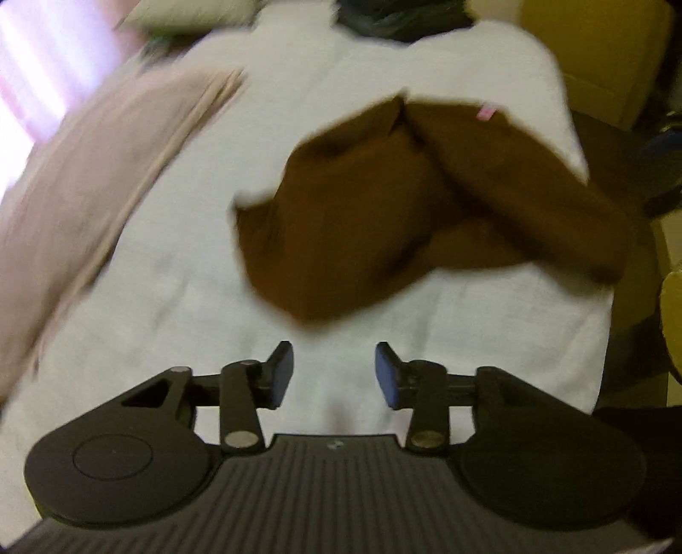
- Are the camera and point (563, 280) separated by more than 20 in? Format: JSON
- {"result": false}
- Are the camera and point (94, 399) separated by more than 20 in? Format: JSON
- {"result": false}
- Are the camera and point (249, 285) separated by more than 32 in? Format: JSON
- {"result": false}
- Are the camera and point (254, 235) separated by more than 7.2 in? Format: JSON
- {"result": true}
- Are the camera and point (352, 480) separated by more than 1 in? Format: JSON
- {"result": true}
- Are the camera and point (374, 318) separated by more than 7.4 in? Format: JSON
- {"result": true}
